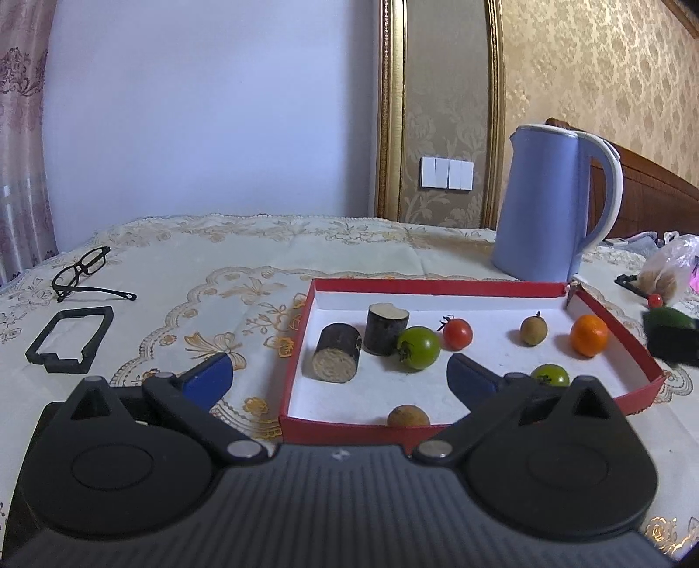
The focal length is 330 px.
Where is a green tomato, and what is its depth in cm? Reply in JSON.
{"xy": [418, 344], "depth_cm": 24.2}
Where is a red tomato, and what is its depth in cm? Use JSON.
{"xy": [457, 332], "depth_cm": 27.1}
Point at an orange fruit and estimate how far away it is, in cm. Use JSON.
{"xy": [588, 332], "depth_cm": 24.4}
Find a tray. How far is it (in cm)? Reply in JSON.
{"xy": [319, 411], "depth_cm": 21.2}
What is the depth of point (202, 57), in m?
0.783
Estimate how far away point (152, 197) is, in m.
0.931
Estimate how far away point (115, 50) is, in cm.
70.3
